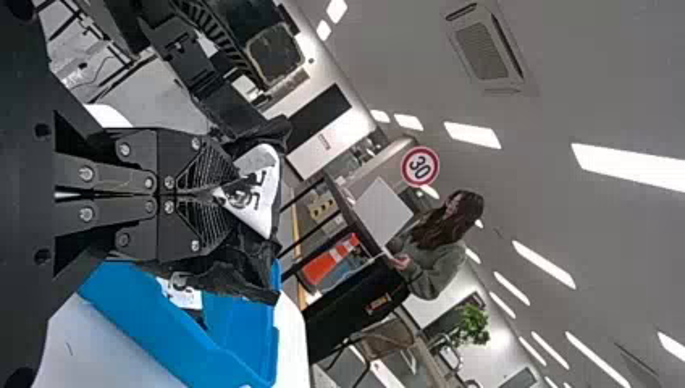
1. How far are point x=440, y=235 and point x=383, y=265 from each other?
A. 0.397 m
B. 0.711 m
A.
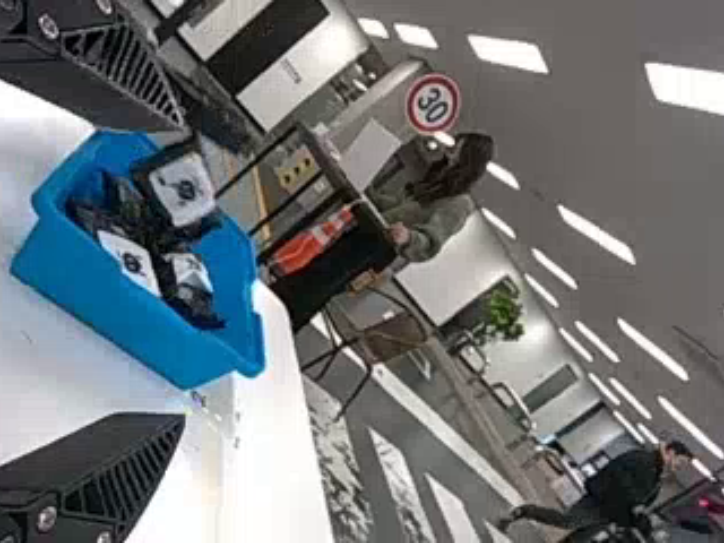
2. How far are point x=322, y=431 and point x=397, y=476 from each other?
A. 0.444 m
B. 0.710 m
B.
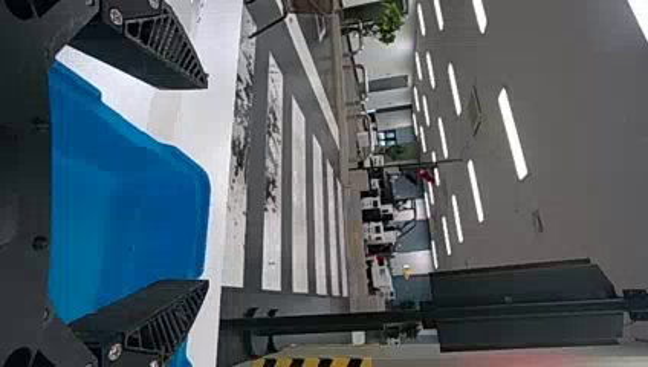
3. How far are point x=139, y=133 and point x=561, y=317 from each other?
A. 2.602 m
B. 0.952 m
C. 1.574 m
C.
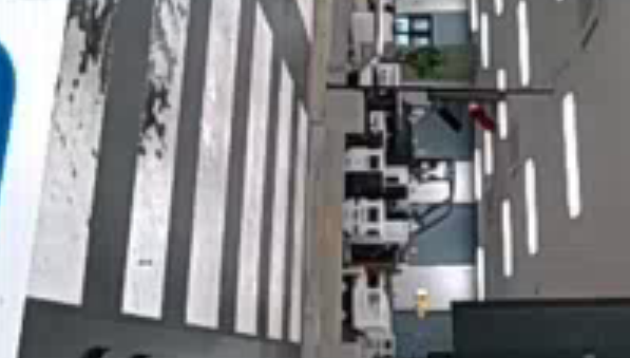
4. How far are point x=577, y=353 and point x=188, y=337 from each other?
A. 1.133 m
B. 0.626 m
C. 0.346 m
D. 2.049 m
D.
